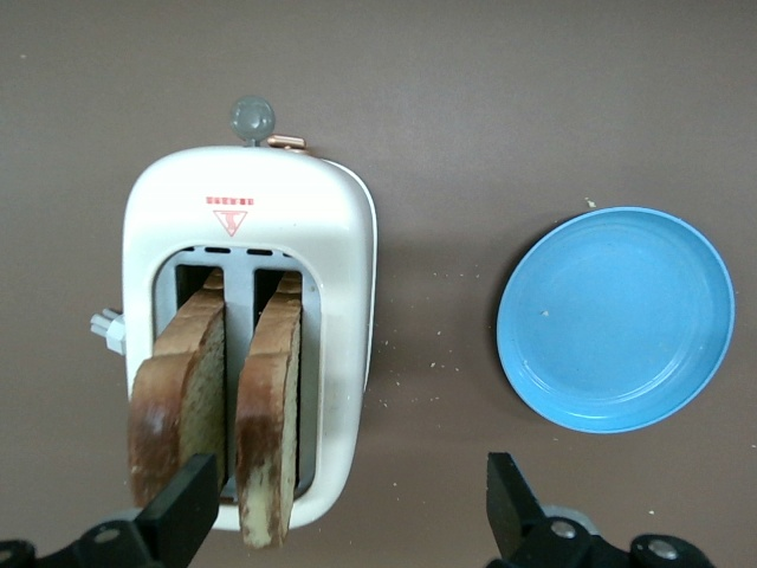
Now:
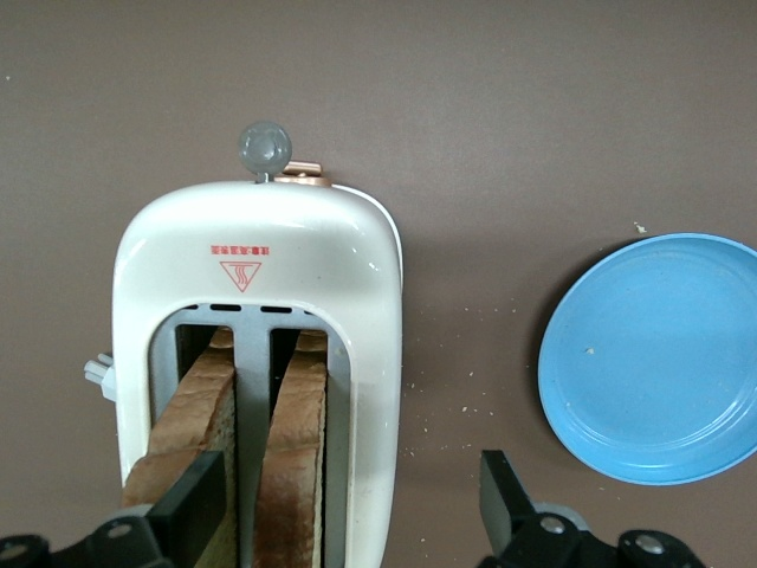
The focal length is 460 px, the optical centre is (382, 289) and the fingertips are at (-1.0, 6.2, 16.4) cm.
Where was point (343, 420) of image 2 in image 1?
[314, 347]
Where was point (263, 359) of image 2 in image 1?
[248, 294]
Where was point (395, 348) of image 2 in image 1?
[361, 288]
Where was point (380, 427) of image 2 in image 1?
[346, 354]
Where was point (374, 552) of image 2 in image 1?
[340, 462]
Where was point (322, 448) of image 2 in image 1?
[296, 368]
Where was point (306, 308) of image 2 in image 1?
[285, 250]
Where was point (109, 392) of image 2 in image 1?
[113, 342]
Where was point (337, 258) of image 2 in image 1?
[311, 209]
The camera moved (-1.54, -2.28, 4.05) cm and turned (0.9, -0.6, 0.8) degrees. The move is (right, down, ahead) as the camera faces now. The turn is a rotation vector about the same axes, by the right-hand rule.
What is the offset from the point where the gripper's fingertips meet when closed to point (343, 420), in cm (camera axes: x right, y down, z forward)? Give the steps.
Same point in image 1: (314, 347)
Lens distortion: small
With the camera's turn undone = (314, 347) rotated by (-0.9, 0.6, -0.8) degrees = (320, 355)
Shift in y = 355 − 420 = -65 px
Pixels from centre = 355 − 289 = 66 px
Depth = (focal length × move down − pixels from centre × move ahead) / shift = (460 × (-2.28) − 66 × 4.05) / (-65) = (-1048.8 − 267.3) / (-65) = -1316.1 / (-65) = 20.2 cm
Right of the camera = (x − centre x) × depth / focal length = (343 − 382) × 20.2 / 460 = -1.7 cm
Down from the camera = (y − centre y) × depth / focal length = (420 − 289) × 20.2 / 460 = 5.8 cm
From the fingertips = (right, down, depth) − fingertips = (-1.7, 5.8, 20.2) − (-1.0, 6.2, 16.4) = (-0.7, -0.4, 3.8) cm
Is that point where the fingertips would close? no
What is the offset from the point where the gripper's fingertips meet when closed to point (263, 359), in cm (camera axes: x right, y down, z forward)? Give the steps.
Same point in image 1: (248, 294)
Lens distortion: small
With the camera's turn undone = (248, 294) rotated by (-0.9, 0.6, -0.8) degrees = (253, 303)
Shift in y = 303 − 359 = -56 px
Pixels from centre = 303 − 289 = 14 px
Depth = (focal length × move down − pixels from centre × move ahead) / shift = (460 × (-2.28) − 14 × 4.05) / (-56) = (-1048.8 − 56.7) / (-56) = -1105.5 / (-56) = 19.7 cm
Right of the camera = (x − centre x) × depth / focal length = (263 − 382) × 19.7 / 460 = -5.1 cm
Down from the camera = (y − centre y) × depth / focal length = (359 − 289) × 19.7 / 460 = 3.0 cm
From the fingertips = (right, down, depth) − fingertips = (-5.1, 3.0, 19.7) − (-1.0, 6.2, 16.4) = (-4.1, -3.2, 3.3) cm
Is that point where the fingertips would close? no
